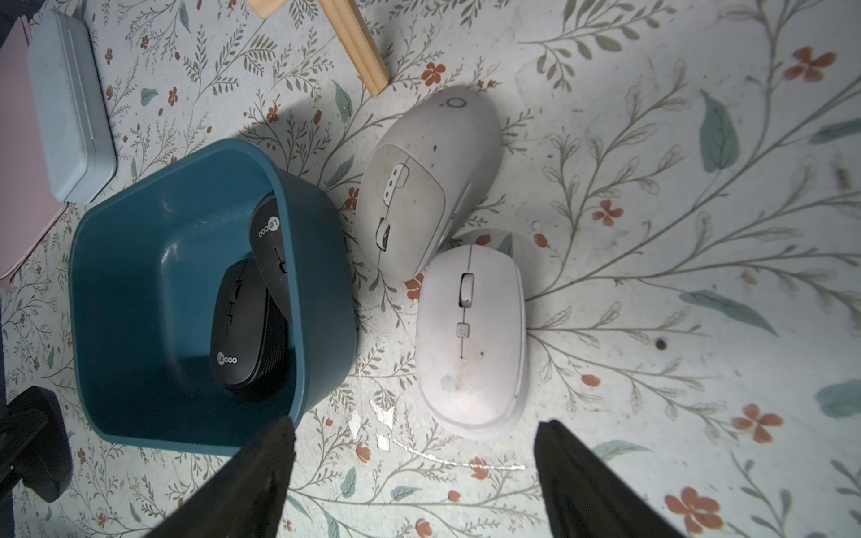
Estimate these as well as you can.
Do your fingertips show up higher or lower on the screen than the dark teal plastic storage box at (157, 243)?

lower

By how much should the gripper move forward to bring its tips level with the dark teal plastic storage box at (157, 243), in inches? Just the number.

8

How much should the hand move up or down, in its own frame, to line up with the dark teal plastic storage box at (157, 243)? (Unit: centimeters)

2 down

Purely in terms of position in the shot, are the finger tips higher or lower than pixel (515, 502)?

higher

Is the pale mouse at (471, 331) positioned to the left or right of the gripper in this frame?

right

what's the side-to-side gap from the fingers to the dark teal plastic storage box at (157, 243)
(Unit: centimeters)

24 to the left

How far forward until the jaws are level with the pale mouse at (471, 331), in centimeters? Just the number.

6

